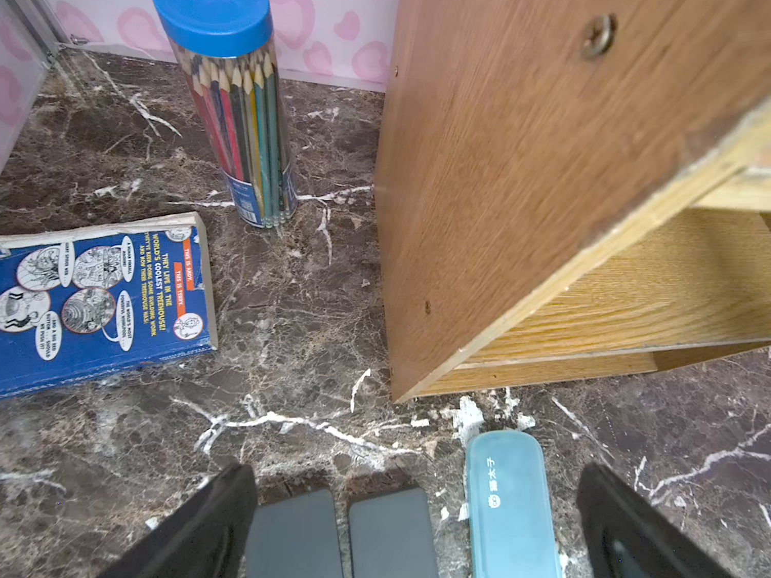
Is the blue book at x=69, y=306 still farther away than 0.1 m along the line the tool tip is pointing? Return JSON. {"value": true}
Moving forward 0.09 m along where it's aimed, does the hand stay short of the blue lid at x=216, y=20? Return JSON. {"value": true}
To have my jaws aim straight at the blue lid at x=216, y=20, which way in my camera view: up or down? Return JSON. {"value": "up"}
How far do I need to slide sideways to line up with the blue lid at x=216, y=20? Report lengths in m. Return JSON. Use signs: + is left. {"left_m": 0.122}
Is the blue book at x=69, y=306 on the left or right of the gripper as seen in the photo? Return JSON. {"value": "left"}
